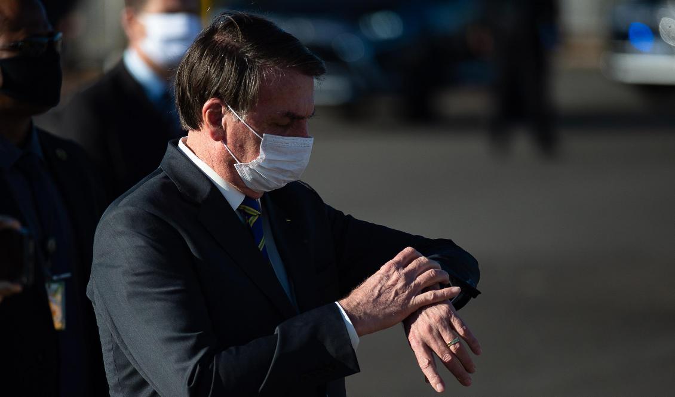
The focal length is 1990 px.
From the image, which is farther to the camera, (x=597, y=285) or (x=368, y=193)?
(x=368, y=193)

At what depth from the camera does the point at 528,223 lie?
60.8 feet

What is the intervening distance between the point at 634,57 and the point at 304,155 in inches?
1084

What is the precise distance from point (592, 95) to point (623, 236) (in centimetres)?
2163

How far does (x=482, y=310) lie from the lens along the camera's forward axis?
533 inches

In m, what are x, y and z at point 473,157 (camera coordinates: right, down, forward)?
(1.76, -0.53, 25.72)

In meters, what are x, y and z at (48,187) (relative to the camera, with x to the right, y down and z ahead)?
(-0.96, -0.04, 6.62)

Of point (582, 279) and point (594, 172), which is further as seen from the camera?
point (594, 172)

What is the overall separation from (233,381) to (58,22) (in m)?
17.5

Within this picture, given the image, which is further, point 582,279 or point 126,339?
point 582,279

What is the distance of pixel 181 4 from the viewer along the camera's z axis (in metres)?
9.82

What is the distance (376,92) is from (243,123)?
25.7 meters

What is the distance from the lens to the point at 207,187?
15.8 feet

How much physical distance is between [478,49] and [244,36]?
2431 cm

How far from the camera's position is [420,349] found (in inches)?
182

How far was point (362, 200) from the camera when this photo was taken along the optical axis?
20.4m

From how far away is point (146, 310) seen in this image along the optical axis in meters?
4.34

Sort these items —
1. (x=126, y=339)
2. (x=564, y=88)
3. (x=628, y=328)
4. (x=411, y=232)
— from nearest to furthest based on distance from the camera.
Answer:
(x=126, y=339), (x=628, y=328), (x=411, y=232), (x=564, y=88)

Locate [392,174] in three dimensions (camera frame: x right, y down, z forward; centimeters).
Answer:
(65, -29, 2358)

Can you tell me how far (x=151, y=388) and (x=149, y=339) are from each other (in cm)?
29

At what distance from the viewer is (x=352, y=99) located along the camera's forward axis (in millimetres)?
30484

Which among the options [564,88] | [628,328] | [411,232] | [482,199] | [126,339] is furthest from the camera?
[564,88]

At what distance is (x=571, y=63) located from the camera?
50937 mm
